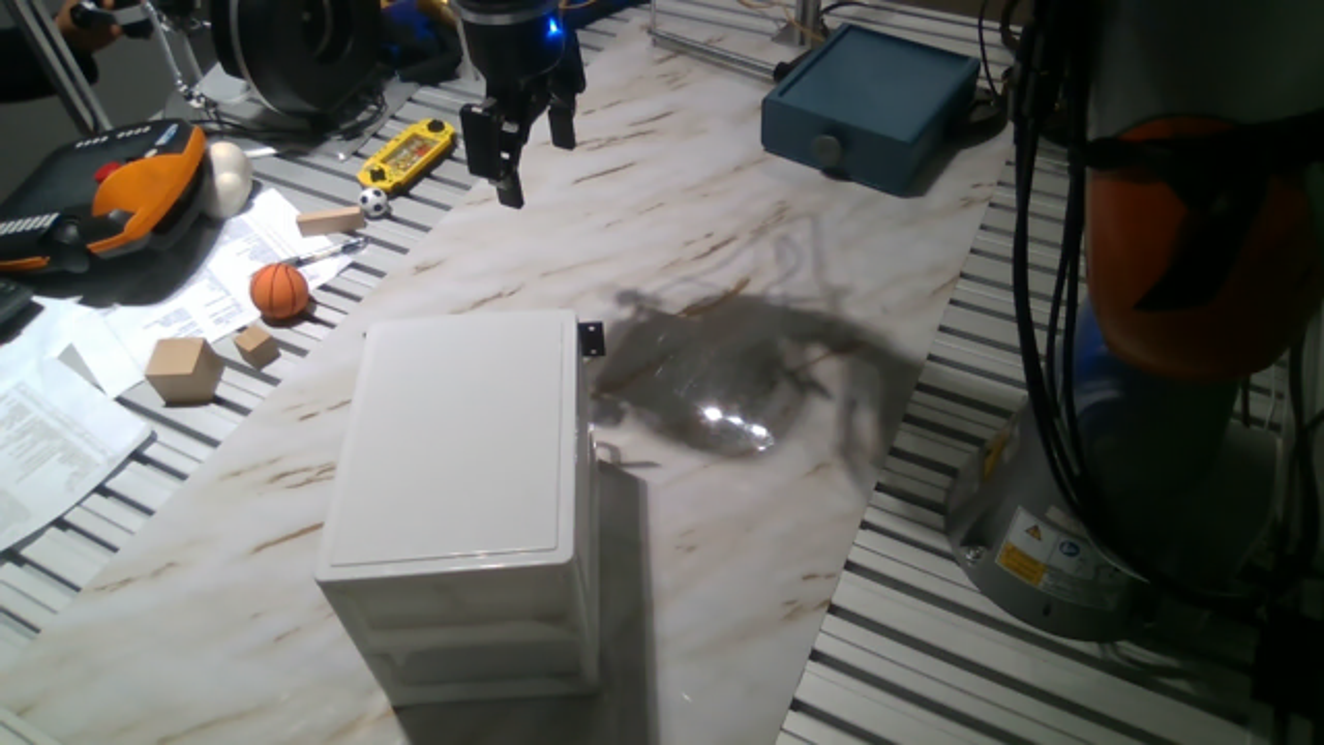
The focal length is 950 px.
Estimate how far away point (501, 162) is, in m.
0.75
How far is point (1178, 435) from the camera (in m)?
0.64
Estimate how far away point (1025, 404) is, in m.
0.71
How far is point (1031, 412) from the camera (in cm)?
70.3
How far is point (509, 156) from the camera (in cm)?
75.9
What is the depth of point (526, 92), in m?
0.75
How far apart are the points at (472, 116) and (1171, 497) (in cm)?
56.9
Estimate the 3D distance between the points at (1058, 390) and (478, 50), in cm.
49.3
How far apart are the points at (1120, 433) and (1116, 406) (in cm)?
1.9
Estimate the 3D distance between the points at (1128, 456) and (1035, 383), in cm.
8.6
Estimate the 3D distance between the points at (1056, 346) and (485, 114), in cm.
45.8
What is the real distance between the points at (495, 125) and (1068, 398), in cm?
46.7
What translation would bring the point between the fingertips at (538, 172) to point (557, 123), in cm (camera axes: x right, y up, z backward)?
1.5, 4.5, -0.8
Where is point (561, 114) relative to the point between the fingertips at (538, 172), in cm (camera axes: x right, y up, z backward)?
2.0, 5.0, 0.1
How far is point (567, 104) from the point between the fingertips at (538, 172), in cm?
6.3
